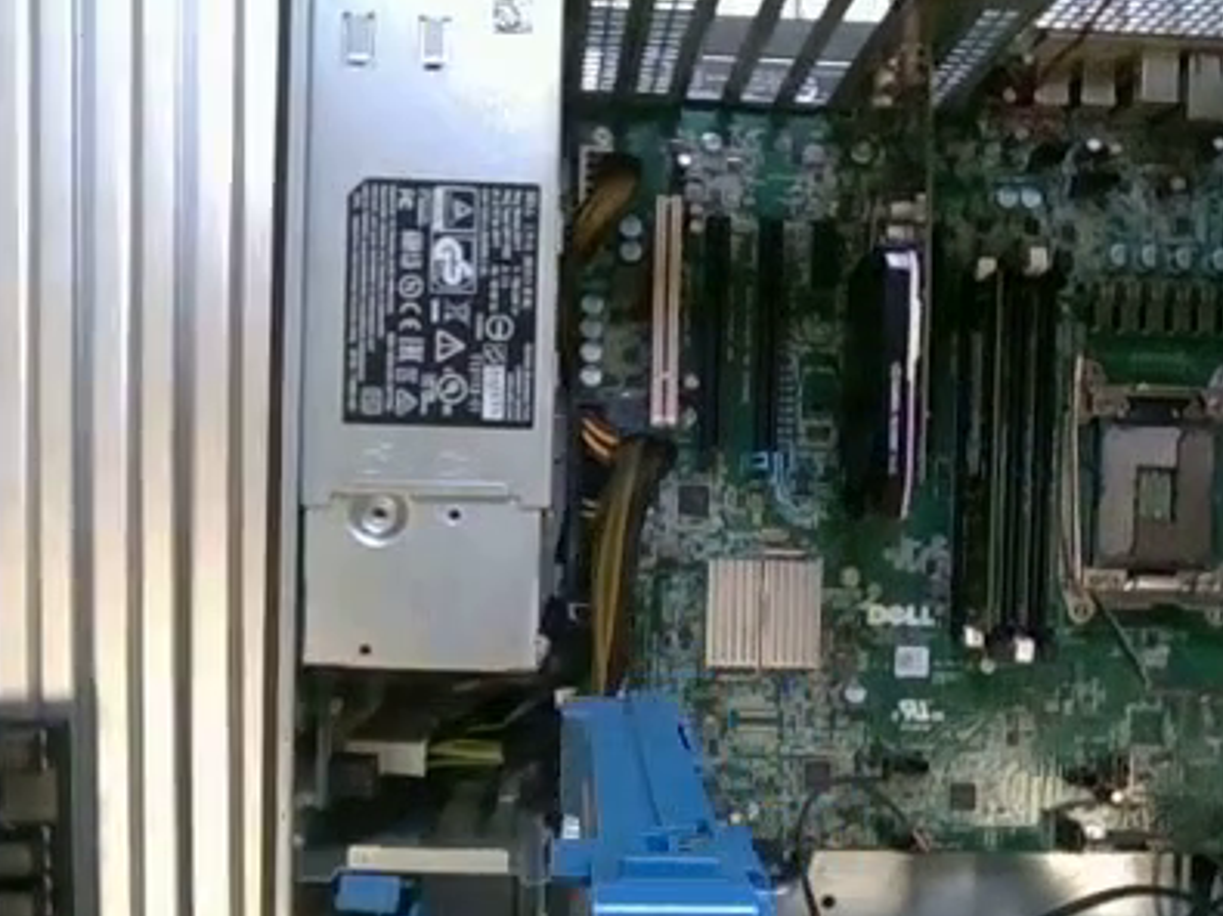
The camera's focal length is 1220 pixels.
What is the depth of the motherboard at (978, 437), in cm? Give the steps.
Actual size ≈ 28.9 cm
Edges: (978, 112), (978, 849)
Size in the image = 849 − 112 = 737 px
Distance = focal length × actual size ÷ size in the image = 1220 × 28.9 ÷ 737 = 47.8 cm
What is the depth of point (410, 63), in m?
0.317
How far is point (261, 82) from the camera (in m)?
0.480
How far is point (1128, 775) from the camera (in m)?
0.477
